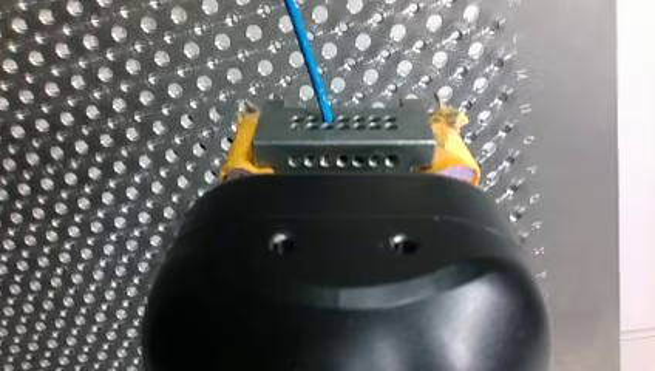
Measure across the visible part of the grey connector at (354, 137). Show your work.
Physical span ≈ 4.6 cm
Edges: (253, 139), (433, 136)
Apparent span = √((433 - 253)² + (139 - 136)²) = 180 px
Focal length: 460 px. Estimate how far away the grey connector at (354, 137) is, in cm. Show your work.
Depth = focal length × physical span / apparent span = 460 × 4.6 / 180 = 11.8 cm
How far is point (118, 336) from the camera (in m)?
0.394
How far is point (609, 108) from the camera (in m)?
0.269
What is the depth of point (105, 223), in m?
0.344
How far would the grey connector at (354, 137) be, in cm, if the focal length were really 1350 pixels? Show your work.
Depth = focal length × physical span / apparent span = 1350 × 4.6 / 180 = 34.5 cm
